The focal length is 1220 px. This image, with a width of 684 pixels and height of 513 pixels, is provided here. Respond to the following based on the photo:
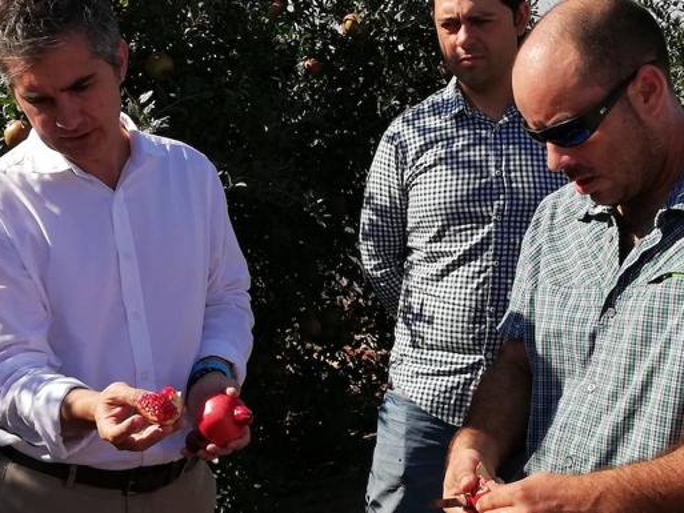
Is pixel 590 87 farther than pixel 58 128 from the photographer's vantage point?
No

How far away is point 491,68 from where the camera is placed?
13.6 feet

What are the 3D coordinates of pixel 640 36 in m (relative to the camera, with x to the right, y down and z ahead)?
(0.65, -0.48, 2.63)

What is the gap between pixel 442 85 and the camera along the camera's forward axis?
6.02 meters

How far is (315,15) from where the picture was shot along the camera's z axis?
582cm

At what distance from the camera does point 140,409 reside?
2.72 meters

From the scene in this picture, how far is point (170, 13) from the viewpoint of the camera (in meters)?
4.91

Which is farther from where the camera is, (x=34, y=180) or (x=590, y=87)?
(x=34, y=180)

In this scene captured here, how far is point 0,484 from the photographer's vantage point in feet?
10.4

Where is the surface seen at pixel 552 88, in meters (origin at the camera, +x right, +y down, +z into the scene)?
(0.45, -0.36, 2.63)

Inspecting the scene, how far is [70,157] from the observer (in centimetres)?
317

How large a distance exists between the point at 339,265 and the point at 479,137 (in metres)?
1.82

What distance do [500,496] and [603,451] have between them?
27 cm

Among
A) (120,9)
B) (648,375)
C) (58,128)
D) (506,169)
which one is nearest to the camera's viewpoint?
(648,375)

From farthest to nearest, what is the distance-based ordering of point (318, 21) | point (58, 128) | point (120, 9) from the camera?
point (318, 21) > point (120, 9) > point (58, 128)

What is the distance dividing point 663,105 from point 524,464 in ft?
2.96

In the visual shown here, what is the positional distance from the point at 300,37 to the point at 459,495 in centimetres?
349

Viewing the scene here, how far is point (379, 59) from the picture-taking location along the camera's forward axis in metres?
5.90

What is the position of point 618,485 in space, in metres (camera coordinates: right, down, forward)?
(0.55, 0.46, 2.43)

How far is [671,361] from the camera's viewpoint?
2.49m

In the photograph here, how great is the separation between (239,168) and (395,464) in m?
1.38

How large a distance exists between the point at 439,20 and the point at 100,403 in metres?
2.08

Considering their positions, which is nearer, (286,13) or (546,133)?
(546,133)
